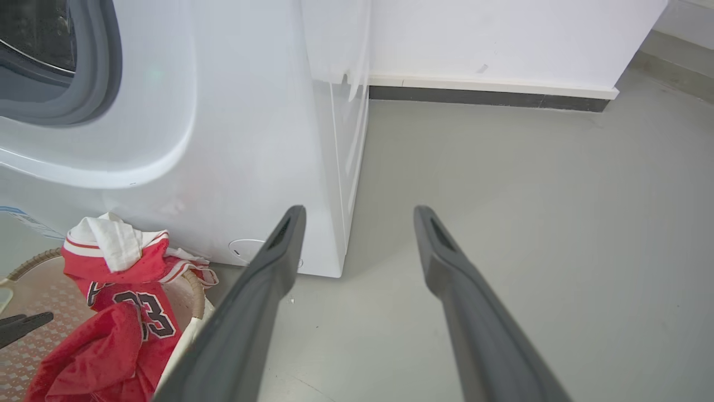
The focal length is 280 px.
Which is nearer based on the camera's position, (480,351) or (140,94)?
(480,351)

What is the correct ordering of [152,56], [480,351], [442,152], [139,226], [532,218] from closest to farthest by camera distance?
[480,351] < [152,56] < [139,226] < [532,218] < [442,152]

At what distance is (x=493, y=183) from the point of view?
24.62 inches

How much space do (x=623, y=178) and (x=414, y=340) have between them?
622 millimetres

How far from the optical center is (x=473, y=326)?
67mm

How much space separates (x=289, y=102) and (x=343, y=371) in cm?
39.4

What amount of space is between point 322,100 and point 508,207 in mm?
508

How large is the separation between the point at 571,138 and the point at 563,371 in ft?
1.89

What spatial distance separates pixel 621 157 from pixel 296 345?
0.85m

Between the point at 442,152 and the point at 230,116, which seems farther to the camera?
the point at 442,152

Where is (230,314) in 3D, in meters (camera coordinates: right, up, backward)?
(-0.031, -0.029, -0.068)

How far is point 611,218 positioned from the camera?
0.55 m

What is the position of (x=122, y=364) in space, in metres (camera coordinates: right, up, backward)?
(-0.306, -0.220, -0.351)

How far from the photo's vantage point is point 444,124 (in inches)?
30.01

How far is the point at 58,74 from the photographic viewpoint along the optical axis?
0.33 m

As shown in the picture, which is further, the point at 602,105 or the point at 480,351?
the point at 602,105

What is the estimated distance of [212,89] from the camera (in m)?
0.20

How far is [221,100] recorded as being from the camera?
20.8 cm

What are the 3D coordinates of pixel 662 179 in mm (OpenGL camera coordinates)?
(721, 43, -610)

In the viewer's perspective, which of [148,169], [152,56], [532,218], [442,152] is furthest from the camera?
[442,152]

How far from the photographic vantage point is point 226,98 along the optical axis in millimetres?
206

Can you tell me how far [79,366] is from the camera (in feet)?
1.12

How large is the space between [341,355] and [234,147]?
0.35 meters
